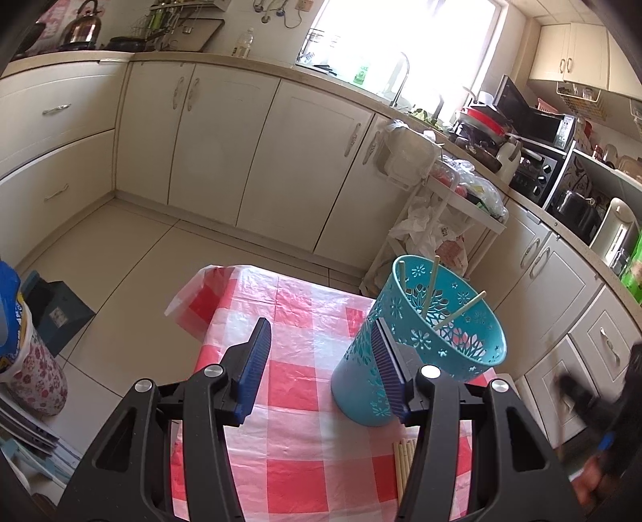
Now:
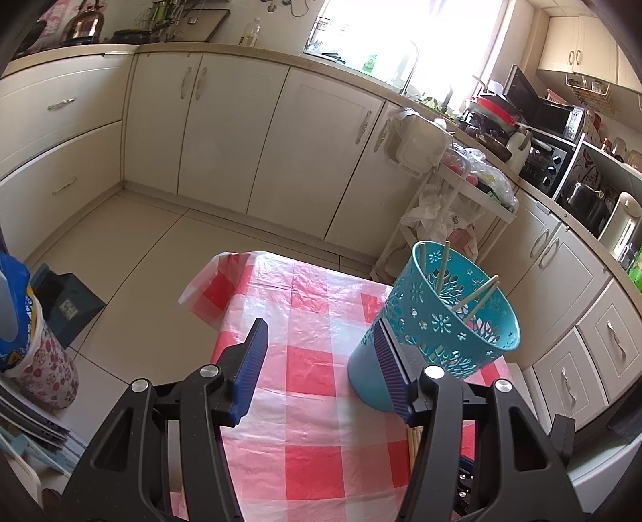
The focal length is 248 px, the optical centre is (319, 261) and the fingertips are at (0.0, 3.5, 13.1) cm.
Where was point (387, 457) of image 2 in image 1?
[371, 472]
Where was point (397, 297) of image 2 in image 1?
[377, 313]
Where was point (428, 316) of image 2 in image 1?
[407, 332]
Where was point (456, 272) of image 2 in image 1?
[440, 285]
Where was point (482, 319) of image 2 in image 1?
[468, 333]
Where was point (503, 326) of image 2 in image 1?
[490, 340]
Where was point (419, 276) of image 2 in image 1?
[398, 292]
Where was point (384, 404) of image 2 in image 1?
[369, 417]
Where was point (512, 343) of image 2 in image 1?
[498, 357]
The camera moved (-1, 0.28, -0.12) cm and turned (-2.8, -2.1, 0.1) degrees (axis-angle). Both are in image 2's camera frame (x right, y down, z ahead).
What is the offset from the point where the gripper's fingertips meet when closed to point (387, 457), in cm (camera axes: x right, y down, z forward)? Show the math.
In image 1: (371, 472)
Lens distortion: too large to triangulate
Depth by eye ≈ 19.1 cm
Right of the camera ≈ 7.1 cm
Down from the camera ≈ 20.6 cm
From the fingertips = (right, down, depth) - fingertips = (7.1, 20.6, 19.1) - (0.0, 3.5, 13.1) = (7.1, 17.1, 6.0) cm
Between the fingers? no
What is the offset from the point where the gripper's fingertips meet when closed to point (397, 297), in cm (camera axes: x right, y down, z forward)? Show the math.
In image 1: (377, 313)
Lens distortion: too large to triangulate
Depth by eye ≈ 20.1 cm
Right of the camera ≈ 6.6 cm
Down from the camera ≈ 3.1 cm
From the fingertips = (right, down, depth) - fingertips = (6.6, 3.1, 20.1) - (0.0, 3.5, 13.1) = (6.6, -0.4, 7.0) cm
Between the fingers? no
